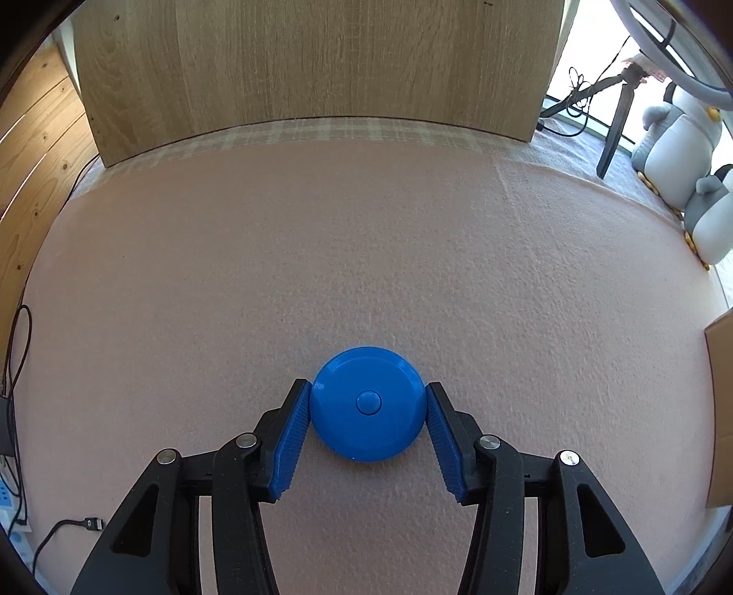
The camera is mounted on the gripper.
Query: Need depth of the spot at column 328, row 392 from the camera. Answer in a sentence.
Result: Along the camera's viewing axis, the spot at column 328, row 392 is 111 mm out.
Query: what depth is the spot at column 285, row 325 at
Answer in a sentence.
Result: The z-distance from the camera to the spot at column 285, row 325 is 146 mm.
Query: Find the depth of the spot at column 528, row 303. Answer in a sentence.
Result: From the look of it, the spot at column 528, row 303 is 157 mm from the camera.
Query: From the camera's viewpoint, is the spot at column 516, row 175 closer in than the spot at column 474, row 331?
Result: no
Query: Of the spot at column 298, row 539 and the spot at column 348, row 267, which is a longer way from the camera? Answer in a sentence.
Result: Looking at the spot at column 298, row 539 and the spot at column 348, row 267, the one further back is the spot at column 348, row 267.
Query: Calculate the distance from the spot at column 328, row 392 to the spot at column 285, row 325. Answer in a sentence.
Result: The distance of the spot at column 328, row 392 from the spot at column 285, row 325 is about 52 mm.
